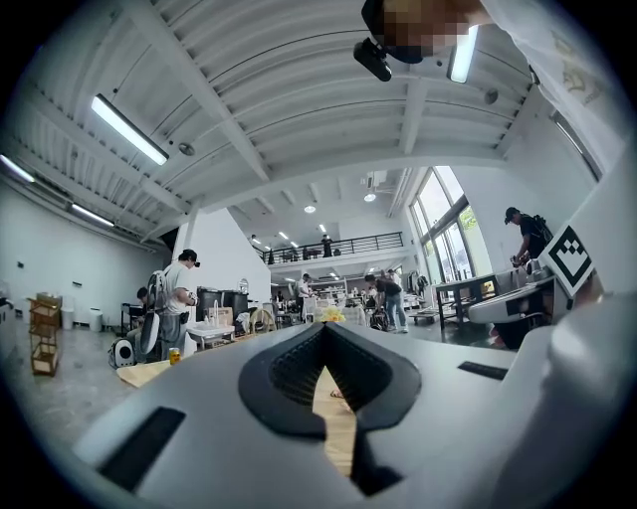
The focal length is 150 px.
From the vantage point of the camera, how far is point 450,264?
12.478ft

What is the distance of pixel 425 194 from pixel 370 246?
9.514ft

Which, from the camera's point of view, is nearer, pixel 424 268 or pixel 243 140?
pixel 243 140

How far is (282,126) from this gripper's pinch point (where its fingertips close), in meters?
1.988

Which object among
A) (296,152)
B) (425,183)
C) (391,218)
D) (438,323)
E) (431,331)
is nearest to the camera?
(296,152)

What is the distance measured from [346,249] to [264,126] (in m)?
5.055

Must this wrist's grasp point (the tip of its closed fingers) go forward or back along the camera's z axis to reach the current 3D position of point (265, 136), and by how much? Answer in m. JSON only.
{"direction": "forward", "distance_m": 1.359}

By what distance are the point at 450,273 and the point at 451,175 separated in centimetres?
293.6

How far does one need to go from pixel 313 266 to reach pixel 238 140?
483.8cm

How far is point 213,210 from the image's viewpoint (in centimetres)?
224.7

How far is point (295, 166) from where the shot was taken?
185.5 centimetres

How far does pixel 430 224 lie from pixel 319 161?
497.2 centimetres

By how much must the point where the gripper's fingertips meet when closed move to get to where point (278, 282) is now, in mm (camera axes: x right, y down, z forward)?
(-1675, 1222, 5661)

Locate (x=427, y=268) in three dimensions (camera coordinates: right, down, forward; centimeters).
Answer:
(411.5, 69.7, 502.9)

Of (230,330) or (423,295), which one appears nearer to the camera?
(230,330)

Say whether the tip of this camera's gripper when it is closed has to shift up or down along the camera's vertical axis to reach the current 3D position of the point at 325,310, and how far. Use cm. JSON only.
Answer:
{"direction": "down", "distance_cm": 25.3}

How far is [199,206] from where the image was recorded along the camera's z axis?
214.5cm

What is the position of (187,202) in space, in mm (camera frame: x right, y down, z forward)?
(-2496, -918, 2213)

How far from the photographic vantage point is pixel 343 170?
1790 mm

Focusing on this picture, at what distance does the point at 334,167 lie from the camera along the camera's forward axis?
1.735 meters

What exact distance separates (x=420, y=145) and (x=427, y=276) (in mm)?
5026

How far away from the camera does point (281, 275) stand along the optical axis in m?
5.804

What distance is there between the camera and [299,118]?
129.7cm

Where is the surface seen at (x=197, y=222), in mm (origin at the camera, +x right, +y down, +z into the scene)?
(-2100, -493, 2133)

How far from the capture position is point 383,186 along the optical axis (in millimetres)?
5689

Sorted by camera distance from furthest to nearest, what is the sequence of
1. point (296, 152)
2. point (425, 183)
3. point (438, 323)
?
1. point (425, 183)
2. point (438, 323)
3. point (296, 152)

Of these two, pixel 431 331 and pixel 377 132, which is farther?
pixel 431 331
